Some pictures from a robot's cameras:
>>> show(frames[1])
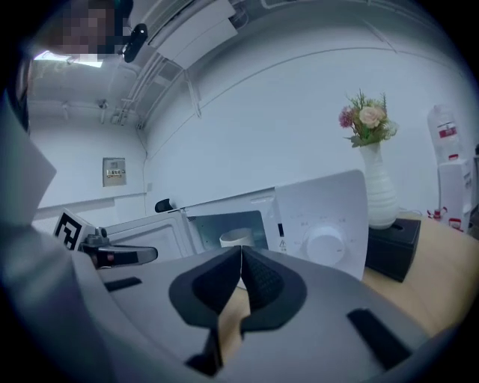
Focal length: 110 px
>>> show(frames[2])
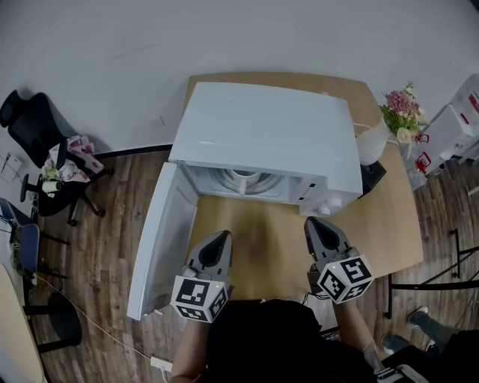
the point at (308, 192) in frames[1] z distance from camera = 10.8 cm
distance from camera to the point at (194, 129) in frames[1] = 128.1 cm
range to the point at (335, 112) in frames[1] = 61.7 cm
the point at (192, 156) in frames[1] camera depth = 132.6 cm
